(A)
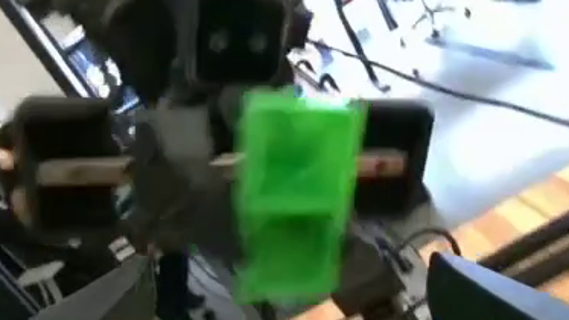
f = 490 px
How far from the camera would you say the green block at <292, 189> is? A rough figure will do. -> It's about 148 mm away.
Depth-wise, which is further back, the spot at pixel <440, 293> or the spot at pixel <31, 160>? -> The spot at pixel <31, 160> is the farther one.
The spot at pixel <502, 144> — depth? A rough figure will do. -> Depth: 2712 mm.
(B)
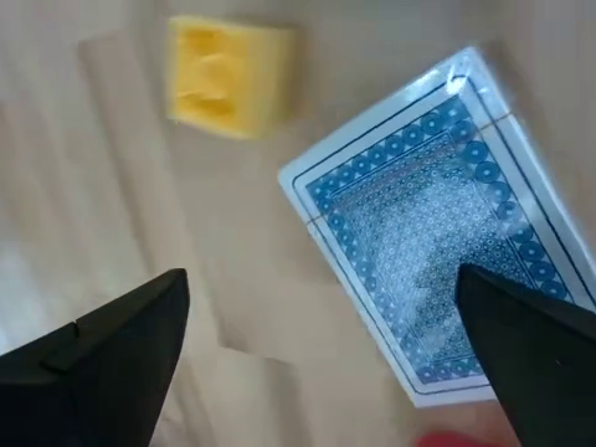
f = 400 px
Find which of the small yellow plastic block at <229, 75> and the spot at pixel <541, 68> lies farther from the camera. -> The small yellow plastic block at <229, 75>, by depth.
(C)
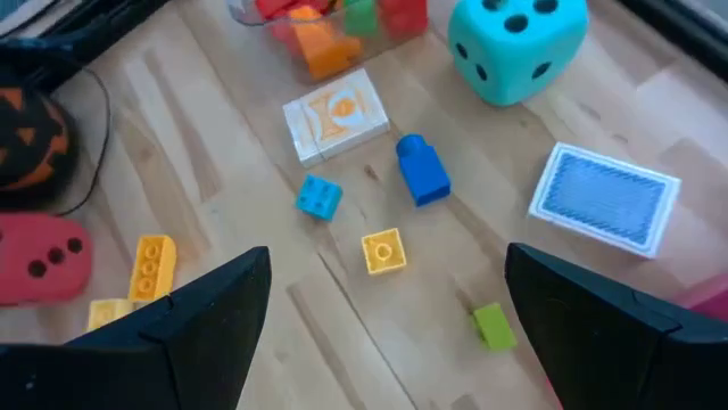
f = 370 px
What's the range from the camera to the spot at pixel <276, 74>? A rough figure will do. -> 410 mm from the camera.
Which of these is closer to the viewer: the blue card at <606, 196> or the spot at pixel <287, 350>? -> The blue card at <606, 196> is nearer.
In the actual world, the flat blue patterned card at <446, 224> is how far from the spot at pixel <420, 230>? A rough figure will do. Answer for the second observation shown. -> roughly 8 mm
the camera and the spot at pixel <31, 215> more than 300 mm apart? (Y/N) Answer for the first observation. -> N
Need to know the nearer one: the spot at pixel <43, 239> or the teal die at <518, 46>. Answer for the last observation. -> I'd say the teal die at <518, 46>.
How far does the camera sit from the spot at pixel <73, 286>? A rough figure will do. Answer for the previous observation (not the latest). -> Approximately 269 mm.
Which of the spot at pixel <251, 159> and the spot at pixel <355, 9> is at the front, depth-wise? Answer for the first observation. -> That's the spot at pixel <251, 159>.
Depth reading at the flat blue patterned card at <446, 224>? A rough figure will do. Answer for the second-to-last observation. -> I'd say 118 mm.
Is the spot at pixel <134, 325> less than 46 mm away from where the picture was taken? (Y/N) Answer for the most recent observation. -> N
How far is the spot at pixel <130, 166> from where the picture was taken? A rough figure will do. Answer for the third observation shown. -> About 426 mm from the camera.
